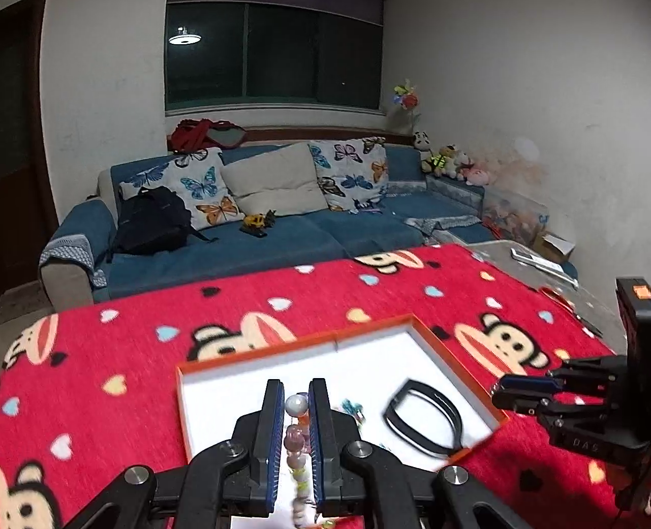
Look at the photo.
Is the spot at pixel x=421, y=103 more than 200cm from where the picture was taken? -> yes
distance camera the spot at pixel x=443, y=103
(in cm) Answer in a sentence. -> I'd estimate 226cm.
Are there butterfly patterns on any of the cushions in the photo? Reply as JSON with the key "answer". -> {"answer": "yes"}
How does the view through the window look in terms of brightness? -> The window looks dark, with a lamp reflected in the glass.
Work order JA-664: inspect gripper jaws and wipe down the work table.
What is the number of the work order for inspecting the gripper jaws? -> JA-664
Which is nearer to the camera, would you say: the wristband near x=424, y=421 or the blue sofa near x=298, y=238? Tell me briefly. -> Closer: the wristband
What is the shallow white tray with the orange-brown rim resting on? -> a red cloth with cartoon monkeys and hearts
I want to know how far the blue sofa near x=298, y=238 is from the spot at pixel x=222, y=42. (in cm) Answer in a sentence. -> They're about 195cm apart.
